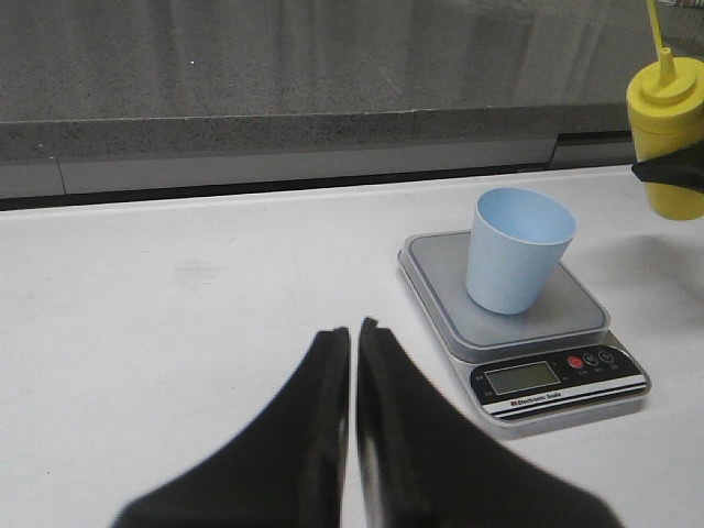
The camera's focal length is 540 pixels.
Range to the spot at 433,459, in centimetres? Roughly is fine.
About 7 centimetres
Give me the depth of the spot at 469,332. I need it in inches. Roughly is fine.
About 17 inches
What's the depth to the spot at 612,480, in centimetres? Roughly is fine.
About 37 centimetres
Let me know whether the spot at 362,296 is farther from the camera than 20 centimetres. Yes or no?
Yes
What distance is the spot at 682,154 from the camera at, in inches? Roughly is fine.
About 17 inches
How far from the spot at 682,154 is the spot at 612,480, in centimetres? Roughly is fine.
About 25 centimetres
